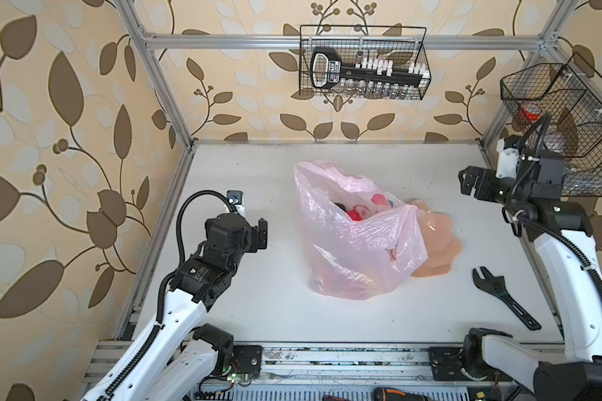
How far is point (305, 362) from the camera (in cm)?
77.0
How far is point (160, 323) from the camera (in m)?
0.473
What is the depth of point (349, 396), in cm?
71.6
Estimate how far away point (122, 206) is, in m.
0.885
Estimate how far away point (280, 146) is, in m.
1.220
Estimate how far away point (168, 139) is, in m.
1.156
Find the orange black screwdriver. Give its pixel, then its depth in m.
(383, 395), 0.686 m
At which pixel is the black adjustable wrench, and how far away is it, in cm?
(487, 283), 87.2 cm
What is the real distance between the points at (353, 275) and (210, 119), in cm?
79.8
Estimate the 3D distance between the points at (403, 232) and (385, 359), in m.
0.323
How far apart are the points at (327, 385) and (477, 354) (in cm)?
34.1
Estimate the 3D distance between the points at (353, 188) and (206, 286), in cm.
35.6
